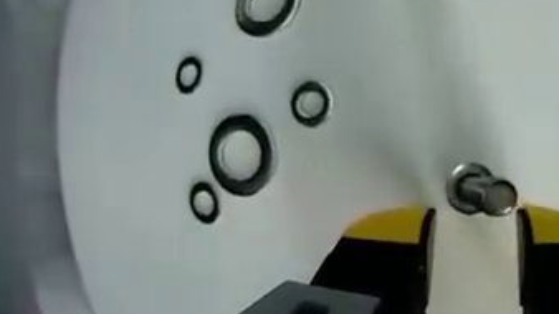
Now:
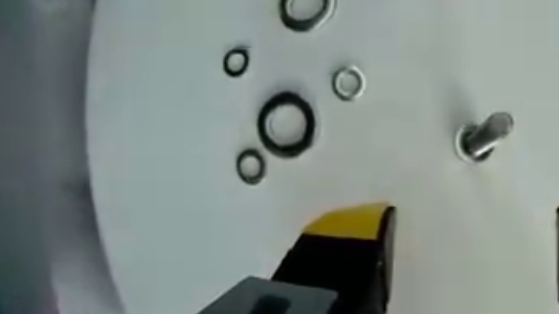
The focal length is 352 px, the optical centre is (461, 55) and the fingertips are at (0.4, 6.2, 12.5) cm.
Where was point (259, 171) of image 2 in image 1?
[213, 209]
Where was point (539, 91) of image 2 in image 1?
[546, 96]
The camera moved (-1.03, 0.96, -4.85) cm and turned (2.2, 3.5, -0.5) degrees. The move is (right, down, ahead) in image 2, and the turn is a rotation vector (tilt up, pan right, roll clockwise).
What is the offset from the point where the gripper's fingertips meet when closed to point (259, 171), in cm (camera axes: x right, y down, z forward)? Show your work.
In image 1: (213, 209)
Lens distortion: too large to triangulate
Estimated depth ≈ 15.3 cm
Right of the camera ≈ -10.4 cm
Down from the camera ≈ 6.0 cm
Offset = (right, down, depth) - fingertips = (-10.4, 6.0, 15.3) - (0.4, 6.2, 12.5) = (-10.8, -0.2, 2.8) cm
Would the fingertips close on that exact spot? no
